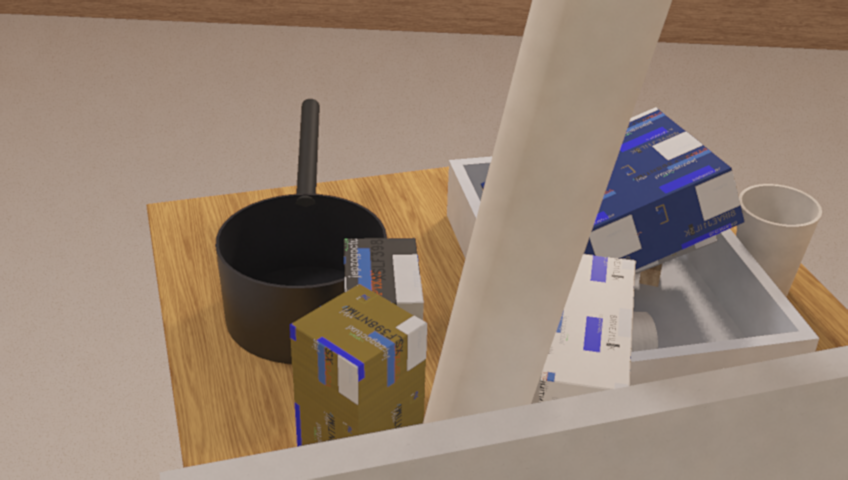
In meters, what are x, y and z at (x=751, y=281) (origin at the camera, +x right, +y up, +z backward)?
(0.328, -0.042, -1.080)

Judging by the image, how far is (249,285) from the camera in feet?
3.329

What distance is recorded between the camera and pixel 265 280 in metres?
1.165

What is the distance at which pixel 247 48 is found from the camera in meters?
3.708

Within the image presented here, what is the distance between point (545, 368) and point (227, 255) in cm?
47.9

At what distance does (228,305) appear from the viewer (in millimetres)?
1062

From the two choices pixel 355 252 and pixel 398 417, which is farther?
pixel 355 252

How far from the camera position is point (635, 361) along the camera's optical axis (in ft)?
3.140

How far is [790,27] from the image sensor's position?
148.77 inches

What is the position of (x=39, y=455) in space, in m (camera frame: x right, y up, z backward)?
(-0.744, -0.417, -2.089)

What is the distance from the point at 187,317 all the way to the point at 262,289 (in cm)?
14.4

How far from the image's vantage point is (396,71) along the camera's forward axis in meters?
3.582

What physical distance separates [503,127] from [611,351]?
285 millimetres

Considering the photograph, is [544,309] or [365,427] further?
[365,427]

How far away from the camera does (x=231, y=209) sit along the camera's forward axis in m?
1.290

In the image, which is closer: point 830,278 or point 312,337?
point 312,337

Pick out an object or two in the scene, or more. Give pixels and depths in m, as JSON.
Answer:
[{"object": "pot", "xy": [287, 254], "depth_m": 1.175}, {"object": "cup", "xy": [776, 239], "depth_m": 1.101}]

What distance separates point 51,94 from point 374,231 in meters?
2.564
